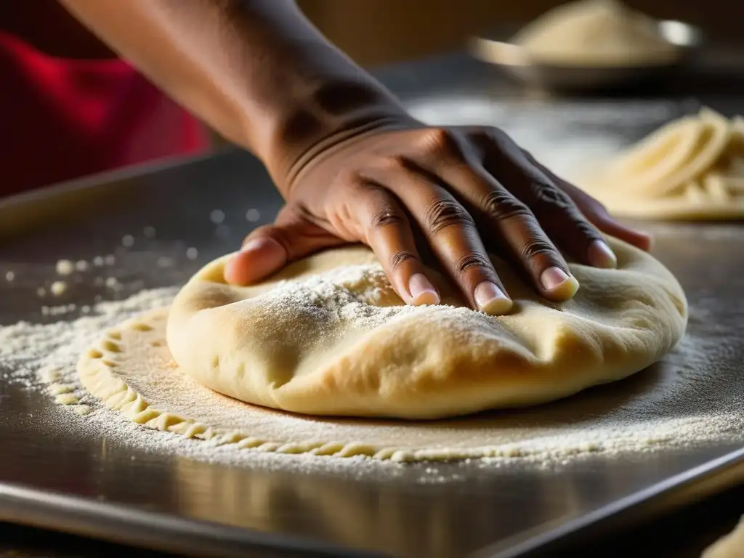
lens-to-metal bowl distance (feet)	4.5
the metal bowl length (feet)	0.6
